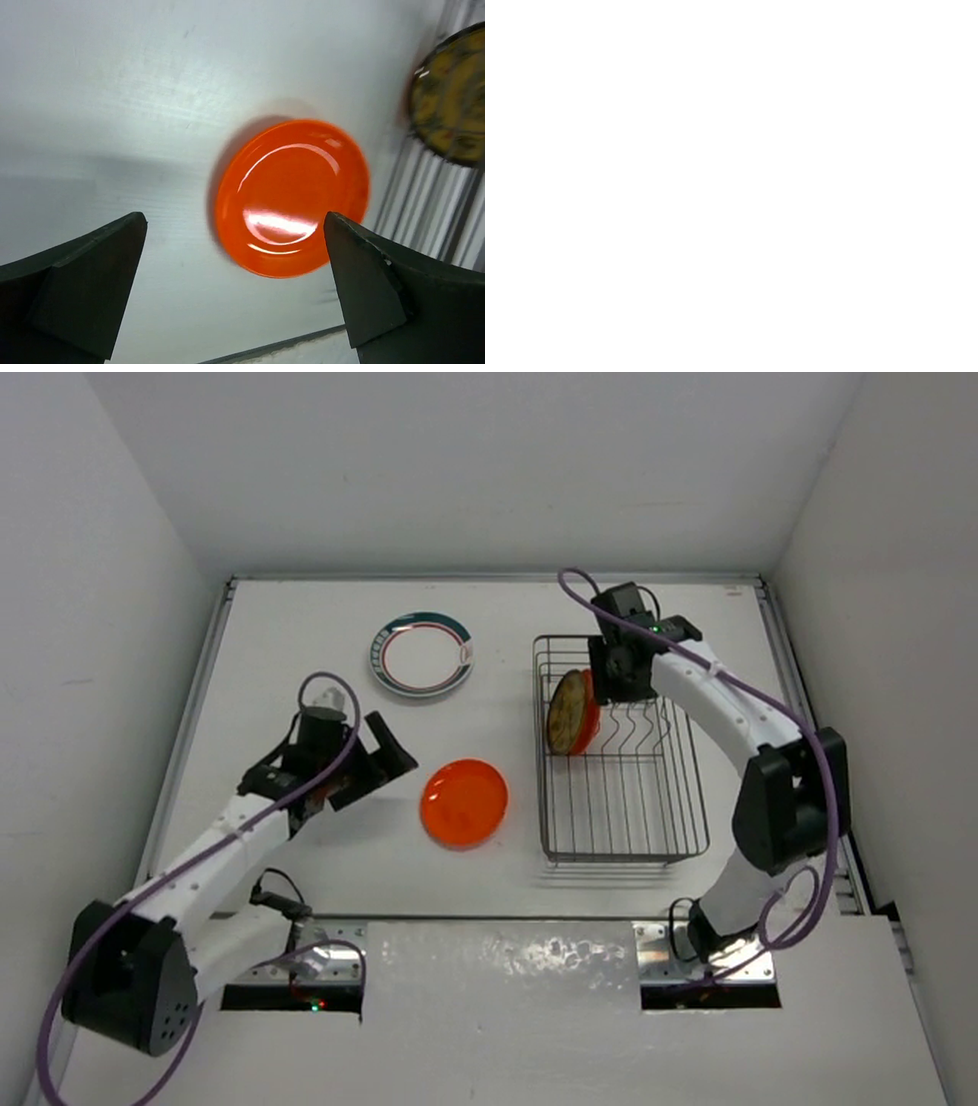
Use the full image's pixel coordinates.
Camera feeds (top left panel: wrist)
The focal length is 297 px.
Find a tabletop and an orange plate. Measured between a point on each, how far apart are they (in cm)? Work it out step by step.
Tabletop: pixel (114, 91), depth ≈ 18.6 cm
Orange plate: pixel (292, 197), depth ≈ 28.6 cm
Gap across the image ≈ 14.6 cm
Depth gap = 28.6 − 18.6 = 10.0 cm
Distance = √(gap across the image² + depth gap²) = √(14.6² + 10.0²) = 17.7 cm
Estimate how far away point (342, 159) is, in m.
0.292
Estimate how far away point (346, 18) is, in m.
0.266
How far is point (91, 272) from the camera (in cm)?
9.8
